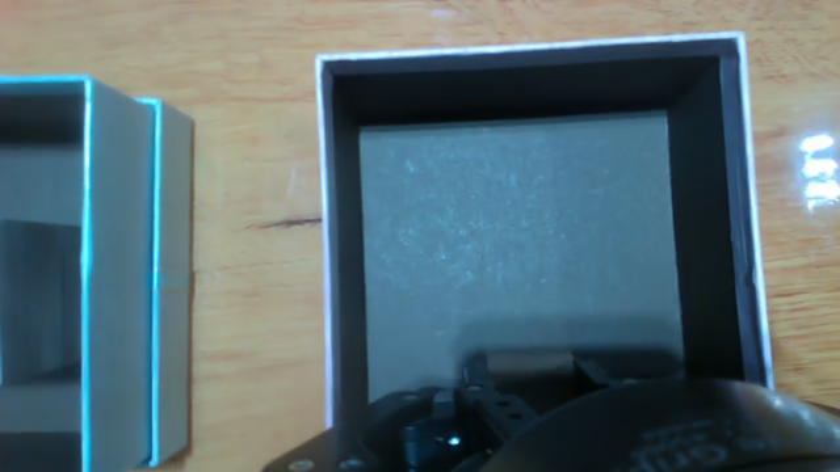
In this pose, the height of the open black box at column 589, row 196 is eight centimetres.
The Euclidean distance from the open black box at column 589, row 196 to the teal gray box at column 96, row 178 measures twenty centimetres.
